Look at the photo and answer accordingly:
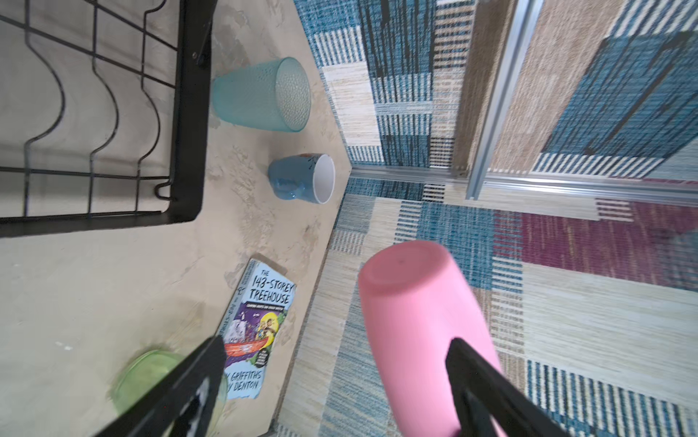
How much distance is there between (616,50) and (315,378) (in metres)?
0.84

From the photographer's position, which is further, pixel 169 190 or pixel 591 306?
pixel 591 306

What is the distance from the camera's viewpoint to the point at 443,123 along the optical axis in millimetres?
612

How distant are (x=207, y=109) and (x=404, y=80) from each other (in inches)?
17.81

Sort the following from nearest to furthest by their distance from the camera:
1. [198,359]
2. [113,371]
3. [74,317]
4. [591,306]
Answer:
[198,359] < [74,317] < [113,371] < [591,306]

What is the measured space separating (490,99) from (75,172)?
1.923 feet

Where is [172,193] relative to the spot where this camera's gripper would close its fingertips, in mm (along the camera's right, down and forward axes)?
(-182, -69, 175)

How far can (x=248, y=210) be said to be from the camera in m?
0.41

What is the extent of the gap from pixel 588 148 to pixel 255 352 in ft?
2.64

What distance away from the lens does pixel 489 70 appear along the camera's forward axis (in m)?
0.48

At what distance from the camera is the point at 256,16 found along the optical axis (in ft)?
1.22

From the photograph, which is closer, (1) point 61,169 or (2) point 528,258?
(1) point 61,169

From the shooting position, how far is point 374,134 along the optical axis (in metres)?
0.71

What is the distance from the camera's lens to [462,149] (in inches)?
26.07

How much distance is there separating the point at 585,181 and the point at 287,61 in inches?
30.07

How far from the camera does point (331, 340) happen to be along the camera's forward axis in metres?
0.65

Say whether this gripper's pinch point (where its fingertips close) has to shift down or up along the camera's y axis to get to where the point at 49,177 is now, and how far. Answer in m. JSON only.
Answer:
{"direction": "up", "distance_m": 0.076}

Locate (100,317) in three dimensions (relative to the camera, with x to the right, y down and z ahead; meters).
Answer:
(-0.235, 0.098, 0.242)

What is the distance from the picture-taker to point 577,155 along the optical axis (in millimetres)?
572

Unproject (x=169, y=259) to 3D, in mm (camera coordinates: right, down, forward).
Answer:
(-204, 55, 299)

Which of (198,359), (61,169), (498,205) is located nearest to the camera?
(198,359)

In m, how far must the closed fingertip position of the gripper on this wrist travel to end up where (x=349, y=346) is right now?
0.60

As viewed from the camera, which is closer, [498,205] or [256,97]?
[256,97]

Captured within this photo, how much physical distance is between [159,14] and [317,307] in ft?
2.12

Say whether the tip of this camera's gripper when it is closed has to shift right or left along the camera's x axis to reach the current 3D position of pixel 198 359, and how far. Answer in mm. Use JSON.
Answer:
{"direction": "left", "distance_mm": 45}

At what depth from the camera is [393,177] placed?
2.633 ft

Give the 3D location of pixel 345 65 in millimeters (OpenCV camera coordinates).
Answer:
(19, -315, 561)
